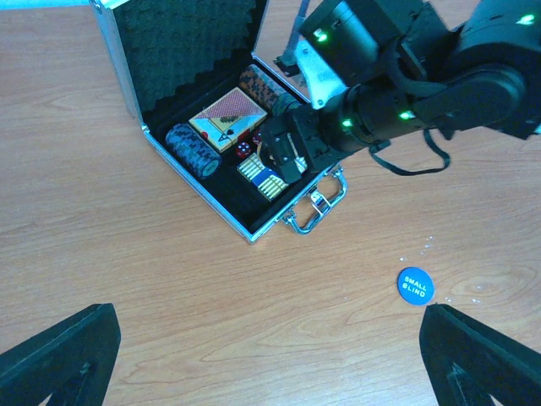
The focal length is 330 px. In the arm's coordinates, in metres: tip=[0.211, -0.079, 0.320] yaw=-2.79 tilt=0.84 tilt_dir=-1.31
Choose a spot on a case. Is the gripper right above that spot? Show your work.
Case: pixel (181, 52)
Going straight down, the gripper lands at: (243, 339)
Error right in the image ≈ -0.082 m
Error up in the image ≈ 0.304 m
Image right, in the arm's axes = (cos(yaw), sin(yaw)) = (cos(-2.79), sin(-2.79)) = (-0.939, -0.344)
Image up, in the arm's axes = (-sin(yaw), cos(yaw)) = (0.344, -0.939)
Move = error right × image right + error up × image up = -0.082 × (-0.939, -0.344) + 0.304 × (0.344, -0.939) = (0.182, -0.257) m
New position = tip + move = (0.211, -0.079) + (0.182, -0.257) = (0.393, -0.336) m
Length of the move = √(0.182² + (-0.257)²) = 0.315 m
Lined up (within 0.02 m)? 0.315 ≥ 0.02, so no
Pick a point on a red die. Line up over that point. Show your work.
Red die: pixel (243, 148)
Going straight down, the gripper lands at: (243, 339)
Error right in the image ≈ -0.008 m
Error up in the image ≈ 0.240 m
Image right, in the arm's axes = (cos(yaw), sin(yaw)) = (cos(-2.79), sin(-2.79)) = (-0.939, -0.344)
Image up, in the arm's axes = (-sin(yaw), cos(yaw)) = (0.344, -0.939)
Move = error right × image right + error up × image up = -0.008 × (-0.939, -0.344) + 0.240 × (0.344, -0.939) = (0.090, -0.223) m
New position = tip + move = (0.211, -0.079) + (0.090, -0.223) = (0.301, -0.302) m
Length of the move = √(0.090² + (-0.223)²) = 0.240 m
Lined up before moving (within 0.02 m)? 0.240 ≥ 0.02, so no
